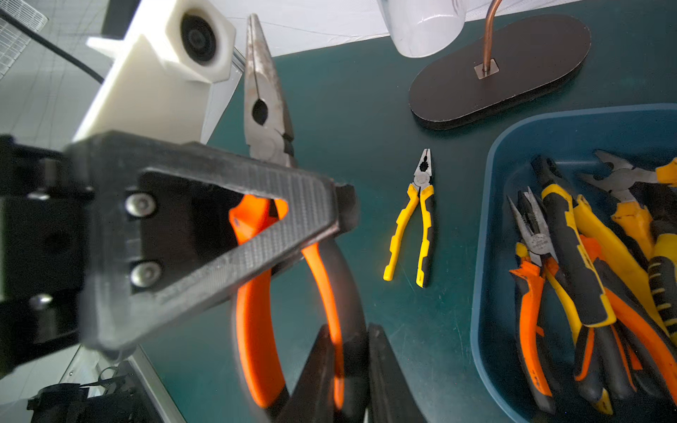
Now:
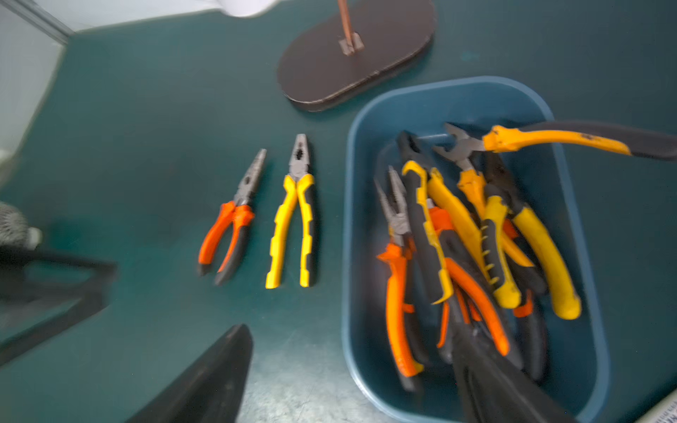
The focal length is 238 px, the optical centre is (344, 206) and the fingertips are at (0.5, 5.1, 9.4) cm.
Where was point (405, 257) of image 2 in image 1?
[542, 278]
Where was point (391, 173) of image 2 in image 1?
[527, 194]
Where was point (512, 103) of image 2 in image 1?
out of view
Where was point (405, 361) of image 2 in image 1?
[539, 379]
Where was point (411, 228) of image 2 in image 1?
[555, 250]
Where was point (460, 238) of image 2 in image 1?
[614, 272]
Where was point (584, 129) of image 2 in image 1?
out of view
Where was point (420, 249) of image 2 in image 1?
[572, 270]
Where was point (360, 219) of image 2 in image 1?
[488, 233]
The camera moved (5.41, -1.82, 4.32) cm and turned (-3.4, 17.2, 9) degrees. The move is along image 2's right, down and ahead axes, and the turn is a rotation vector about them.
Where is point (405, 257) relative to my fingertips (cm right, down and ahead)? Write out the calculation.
In image 1: (542, 278)
Lens distortion: small
Without the rotation = (542, 278) rotated by (3.4, -17.2, -9) degrees = (447, 231)
Parallax in x = 447 − 405 = 42 px
Pixels from centre = 447 − 344 = 103 px
Depth = (focal length × move right − pixels from centre × move ahead) ÷ parallax = (238 × 5.41 − 103 × 4.32) ÷ 42 = (1287.58 − 444.96) ÷ 42 = 842.62 ÷ 42 = 20.1 cm
Right of the camera ≈ 5.1 cm
Down from the camera ≈ 4.0 cm
From the fingertips = (right, down, depth) − fingertips = (5.1, 4.0, 20.1) − (0.5, 5.1, 9.4) = (4.6, -1.1, 10.7) cm
Would the fingertips close on that exact spot? no
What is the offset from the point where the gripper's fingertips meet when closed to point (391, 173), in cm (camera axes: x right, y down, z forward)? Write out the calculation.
In image 1: (527, 194)
Lens distortion: small
Without the rotation = (527, 194) rotated by (3.4, -17.2, -9) degrees = (429, 163)
Parallax in x = 429 − 391 = 38 px
Pixels from centre = 429 − 344 = 85 px
Depth = (focal length × move right − pixels from centre × move ahead) ÷ parallax = (238 × 5.41 − 85 × 4.32) ÷ 38 = (1287.58 − 367.2) ÷ 38 = 920.38 ÷ 38 = 24.2 cm
Right of the camera ≈ 4.8 cm
Down from the camera ≈ -3.2 cm
From the fingertips = (right, down, depth) − fingertips = (4.8, -3.2, 24.2) − (0.5, 5.1, 9.4) = (4.3, -8.3, 14.8) cm
Would the fingertips close on that exact spot? no
